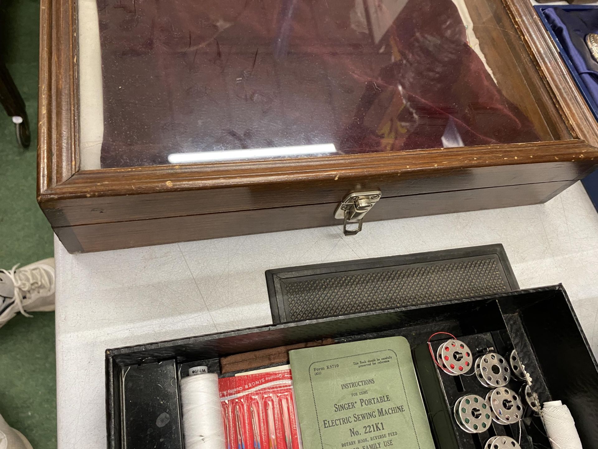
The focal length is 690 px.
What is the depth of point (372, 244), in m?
0.47
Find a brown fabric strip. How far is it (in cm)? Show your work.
Location: (264, 356)
Edges: (220, 367), (334, 340)
Apparent size = sqrt((334 - 220)^2 + (367 - 340)^2) = 117 px
Physical size: about 7.0 cm
Distance from the camera = focal length * physical size / apparent size = 690 * 7.0 / 117 = 41.3 cm
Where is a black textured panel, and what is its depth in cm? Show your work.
Location: (387, 283)
Edges: (270, 297), (509, 269)
Apparent size = sqrt((509 - 270)^2 + (297 - 269)^2) = 241 px
Physical size: about 15.8 cm
Distance from the camera = focal length * physical size / apparent size = 690 * 15.8 / 241 = 45.2 cm
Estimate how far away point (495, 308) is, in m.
0.41
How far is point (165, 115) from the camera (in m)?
0.40
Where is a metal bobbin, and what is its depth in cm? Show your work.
Location: (493, 370)
Edges: (478, 358), (508, 382)
Apparent size = sqrt((508 - 478)^2 + (382 - 358)^2) = 38 px
Physical size: about 2.3 cm
Distance from the camera = focal length * physical size / apparent size = 690 * 2.3 / 38 = 41.8 cm
